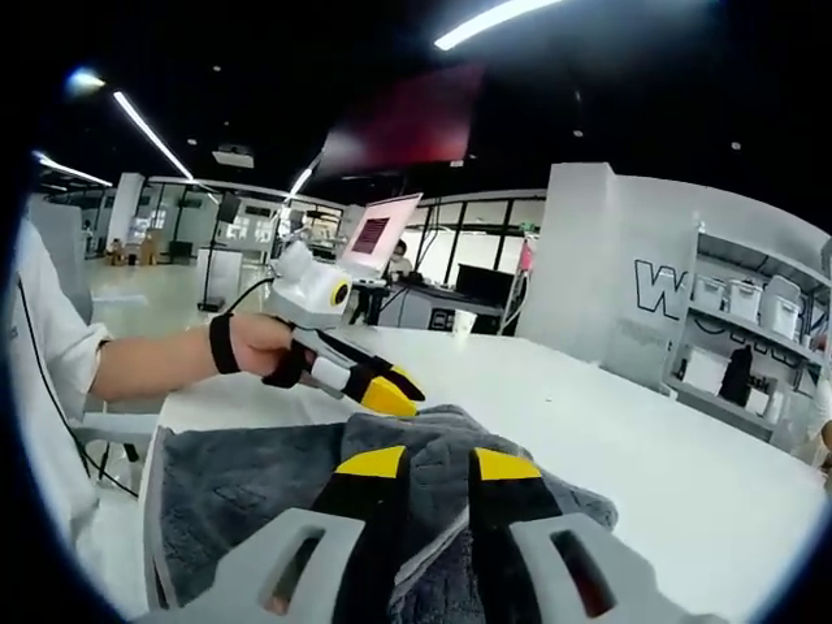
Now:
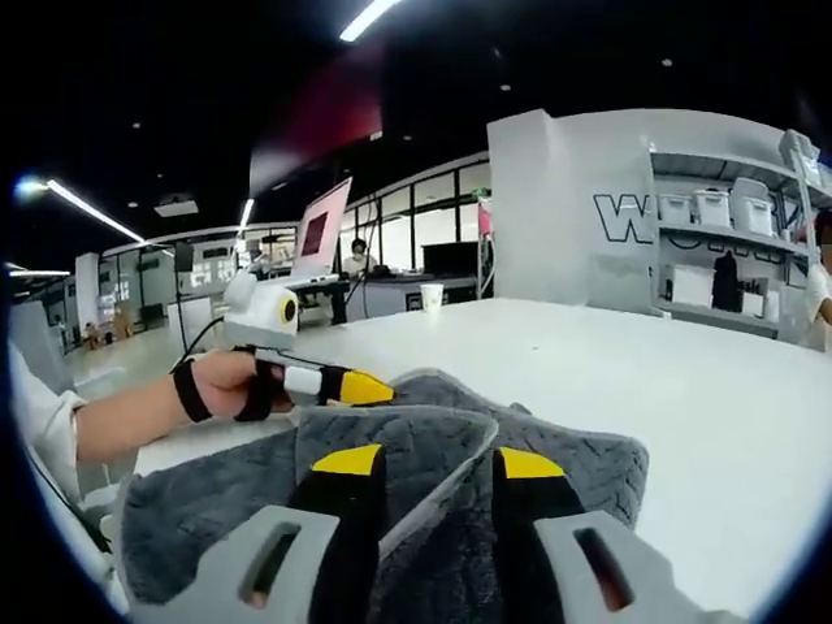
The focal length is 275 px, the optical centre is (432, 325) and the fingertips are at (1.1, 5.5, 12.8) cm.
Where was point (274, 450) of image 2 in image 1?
[317, 439]
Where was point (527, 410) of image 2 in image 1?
[530, 455]
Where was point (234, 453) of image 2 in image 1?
[276, 433]
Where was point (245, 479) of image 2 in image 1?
[286, 459]
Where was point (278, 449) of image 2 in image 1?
[320, 439]
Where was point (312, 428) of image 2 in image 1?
[361, 431]
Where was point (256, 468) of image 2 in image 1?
[298, 452]
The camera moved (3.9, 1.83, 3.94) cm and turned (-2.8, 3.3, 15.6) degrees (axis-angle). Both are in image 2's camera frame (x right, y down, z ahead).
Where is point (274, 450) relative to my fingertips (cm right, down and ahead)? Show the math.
Match in image 1: (317, 439)
Lens distortion: too large to triangulate
Depth by eye ~ 17.7 cm
Right of the camera ~ -12.6 cm
Down from the camera ~ 10.0 cm
From the fingertips = (right, down, depth) - fingertips = (-12.6, 10.0, 17.7) - (1.1, 5.5, 12.8) = (-13.7, 4.5, 4.9) cm
Between the fingers? no
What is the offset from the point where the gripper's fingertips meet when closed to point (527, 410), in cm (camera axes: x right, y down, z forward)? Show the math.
Match in image 1: (530, 455)
Lens distortion: too large to triangulate
Depth by eye ~ 25.5 cm
Right of the camera ~ 9.5 cm
Down from the camera ~ 8.5 cm
From the fingertips = (right, down, depth) - fingertips = (9.5, 8.5, 25.5) - (1.1, 5.5, 12.8) = (8.4, 3.0, 12.7) cm
Between the fingers? no
